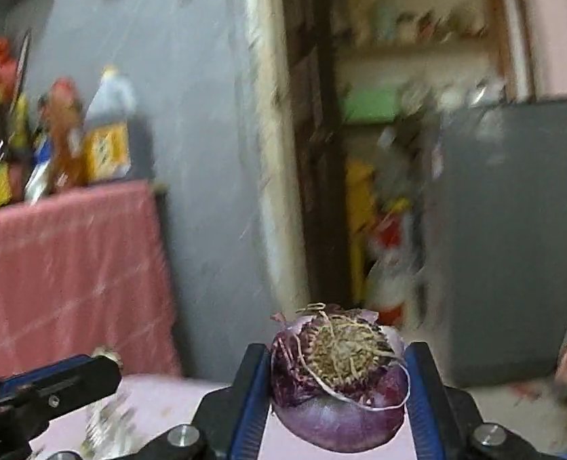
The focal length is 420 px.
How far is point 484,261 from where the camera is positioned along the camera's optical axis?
3.421ft

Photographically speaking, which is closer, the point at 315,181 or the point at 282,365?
the point at 282,365

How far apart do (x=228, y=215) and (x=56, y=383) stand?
2.197ft

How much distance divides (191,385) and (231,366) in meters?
0.414

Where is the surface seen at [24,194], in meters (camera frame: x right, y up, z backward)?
(-0.562, 0.083, -0.771)

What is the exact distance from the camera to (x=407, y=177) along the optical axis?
5.444 feet

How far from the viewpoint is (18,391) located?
127mm

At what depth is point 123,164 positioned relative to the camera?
756 millimetres

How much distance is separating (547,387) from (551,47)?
4.112 feet

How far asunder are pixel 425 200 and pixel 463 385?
661 millimetres

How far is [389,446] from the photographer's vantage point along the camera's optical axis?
0.316 m

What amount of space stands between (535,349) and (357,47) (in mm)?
1555

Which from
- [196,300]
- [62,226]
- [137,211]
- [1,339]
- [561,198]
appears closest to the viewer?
[1,339]

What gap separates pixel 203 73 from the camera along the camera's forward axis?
768 millimetres

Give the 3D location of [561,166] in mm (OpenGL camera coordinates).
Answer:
(745, 185, -939)

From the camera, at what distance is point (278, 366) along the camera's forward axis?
0.357 feet

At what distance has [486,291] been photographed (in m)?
1.057

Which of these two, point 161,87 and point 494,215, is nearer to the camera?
point 161,87

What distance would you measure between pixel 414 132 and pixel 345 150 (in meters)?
0.294

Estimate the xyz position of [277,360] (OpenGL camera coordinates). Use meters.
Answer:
(-0.002, -0.036, -0.111)

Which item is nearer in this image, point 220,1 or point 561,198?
point 220,1

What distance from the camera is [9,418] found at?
10.1 cm

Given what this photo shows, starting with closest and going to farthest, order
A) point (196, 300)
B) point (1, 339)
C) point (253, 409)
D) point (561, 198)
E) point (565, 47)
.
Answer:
point (253, 409) → point (1, 339) → point (196, 300) → point (561, 198) → point (565, 47)
